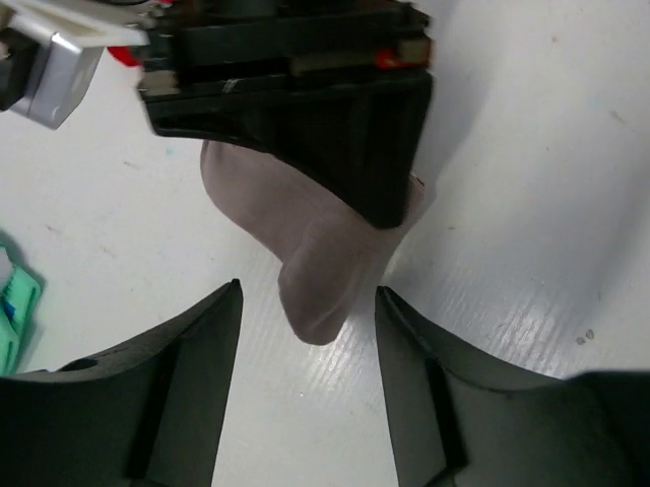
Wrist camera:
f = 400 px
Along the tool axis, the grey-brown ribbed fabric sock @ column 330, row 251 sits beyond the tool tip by 0.04m.
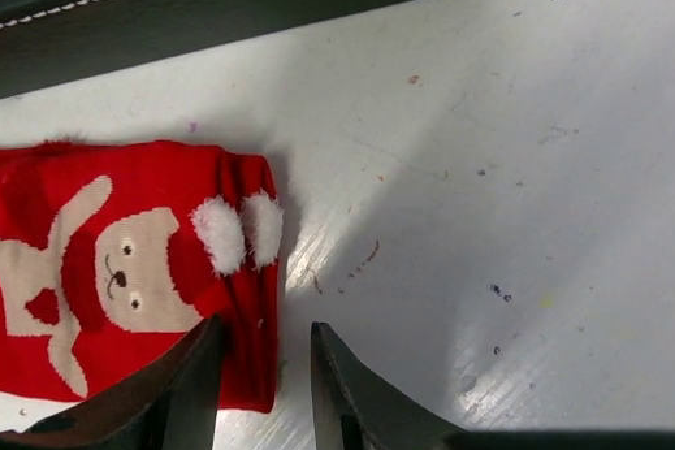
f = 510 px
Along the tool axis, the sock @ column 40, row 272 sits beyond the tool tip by 0.02m.
